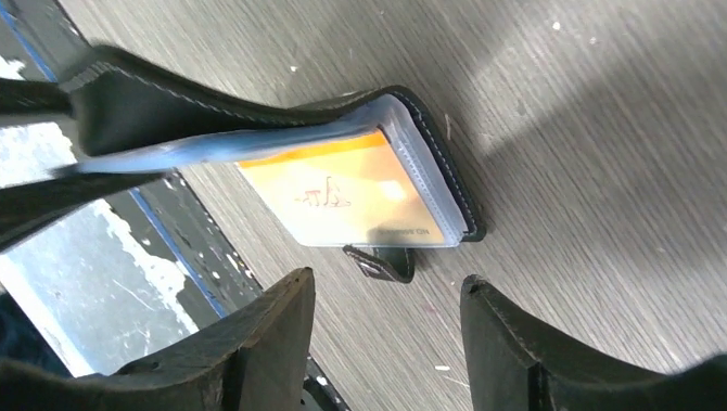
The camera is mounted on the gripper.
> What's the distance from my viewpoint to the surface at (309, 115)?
13.5 cm
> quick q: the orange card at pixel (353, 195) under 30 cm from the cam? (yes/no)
yes
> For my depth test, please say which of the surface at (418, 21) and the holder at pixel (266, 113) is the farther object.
the surface at (418, 21)
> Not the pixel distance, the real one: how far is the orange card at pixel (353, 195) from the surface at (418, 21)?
6.7 cm
